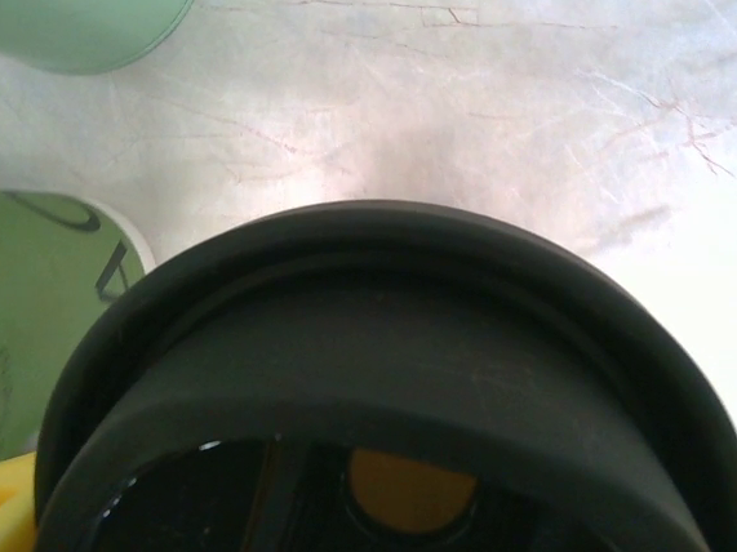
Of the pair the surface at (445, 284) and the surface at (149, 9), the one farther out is the surface at (149, 9).
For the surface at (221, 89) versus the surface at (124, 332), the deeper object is the surface at (221, 89).
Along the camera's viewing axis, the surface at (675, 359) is 5.9 centimetres out.
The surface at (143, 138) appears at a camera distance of 17.8 centimetres.
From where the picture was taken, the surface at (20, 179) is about 18.5 centimetres away.
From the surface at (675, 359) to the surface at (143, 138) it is 17.6 centimetres.
